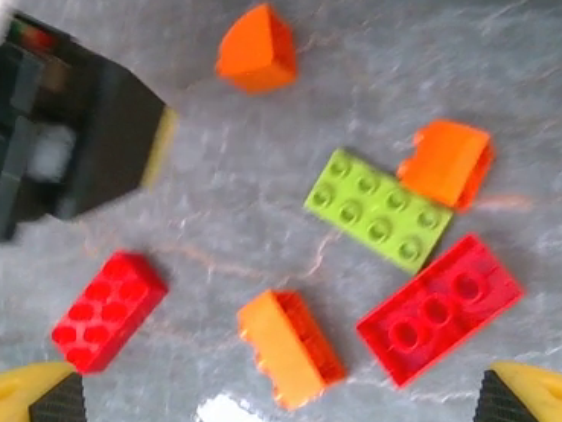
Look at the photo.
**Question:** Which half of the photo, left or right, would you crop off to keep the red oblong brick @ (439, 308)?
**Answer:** left

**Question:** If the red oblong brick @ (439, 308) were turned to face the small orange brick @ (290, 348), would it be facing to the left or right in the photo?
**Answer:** left

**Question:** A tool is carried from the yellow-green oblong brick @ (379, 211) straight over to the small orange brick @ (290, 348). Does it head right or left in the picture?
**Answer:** left

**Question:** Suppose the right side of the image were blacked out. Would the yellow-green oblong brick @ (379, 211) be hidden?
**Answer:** yes

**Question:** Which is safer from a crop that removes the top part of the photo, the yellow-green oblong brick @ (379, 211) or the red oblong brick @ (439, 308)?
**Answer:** the red oblong brick

